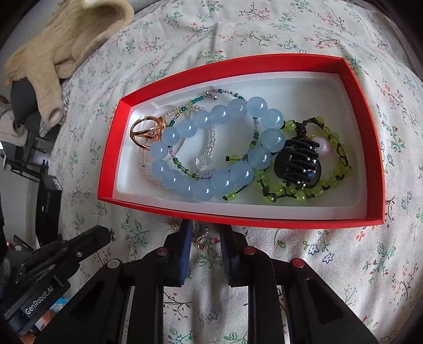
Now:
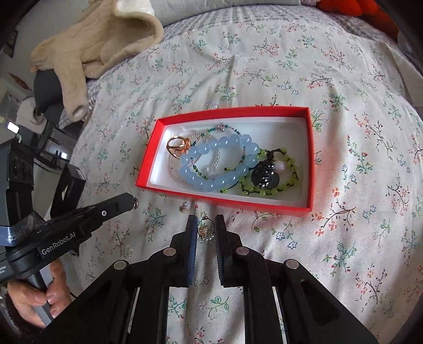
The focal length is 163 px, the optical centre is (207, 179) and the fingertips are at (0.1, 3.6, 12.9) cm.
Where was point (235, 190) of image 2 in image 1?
[250, 195]
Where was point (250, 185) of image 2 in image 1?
[276, 185]
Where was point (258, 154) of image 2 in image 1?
[281, 129]
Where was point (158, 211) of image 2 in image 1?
[138, 224]
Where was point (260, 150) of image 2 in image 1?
[283, 122]
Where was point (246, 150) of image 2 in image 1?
[258, 124]
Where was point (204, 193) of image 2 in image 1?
[198, 205]
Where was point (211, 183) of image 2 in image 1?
[207, 185]
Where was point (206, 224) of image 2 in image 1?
[205, 241]
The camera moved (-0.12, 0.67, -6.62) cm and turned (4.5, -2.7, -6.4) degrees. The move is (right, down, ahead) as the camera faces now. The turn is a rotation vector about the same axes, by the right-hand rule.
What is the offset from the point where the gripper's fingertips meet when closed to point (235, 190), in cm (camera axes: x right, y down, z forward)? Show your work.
Same point in image 1: (250, 195)
Lens distortion: small
Without the rotation = (250, 195) rotated by (-4.5, 2.7, 6.4) degrees = (256, 214)
Disparity in y = 214 − 190 = 24 px
Pixels from centre = 214 − 179 = 35 px
Depth = (focal length × move down − pixels from centre × move ahead) / disparity = (163 × 0.67 − 35 × (-6.62)) / 24 = (109.21 − (-231.7)) / 24 = 340.91 / 24 = 14.2 cm
Right of the camera = (x − centre x) × depth / focal length = (235 − 207) × 14.2 / 163 = 2.4 cm
Down from the camera = (y − centre y) × depth / focal length = (190 − 179) × 14.2 / 163 = 1.0 cm
From the fingertips = (right, down, depth) − fingertips = (2.4, 1.0, 14.2) − (0.1, 3.6, 12.9) = (2.3, -2.6, 1.3) cm
Would the fingertips close on that exact spot? no
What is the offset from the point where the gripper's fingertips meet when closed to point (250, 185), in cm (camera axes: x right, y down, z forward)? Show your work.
Same point in image 1: (276, 185)
Lens distortion: small
Without the rotation = (276, 185) rotated by (-4.5, 2.7, 6.4) degrees = (284, 206)
Disparity in x = 284 − 250 = 34 px
Pixels from centre = 284 − 207 = 77 px
Depth = (focal length × move right − pixels from centre × move ahead) / disparity = (163 × (-0.12) − 77 × (-6.62)) / 34 = (-19.56 − (-509.74)) / 34 = 490.18 / 34 = 14.4 cm
Right of the camera = (x − centre x) × depth / focal length = (250 − 207) × 14.4 / 163 = 3.8 cm
Down from the camera = (y − centre y) × depth / focal length = (185 − 179) × 14.4 / 163 = 0.5 cm
From the fingertips = (right, down, depth) − fingertips = (3.8, 0.5, 14.4) − (0.1, 3.6, 12.9) = (3.7, -3.1, 1.5) cm
Would the fingertips close on that exact spot? no
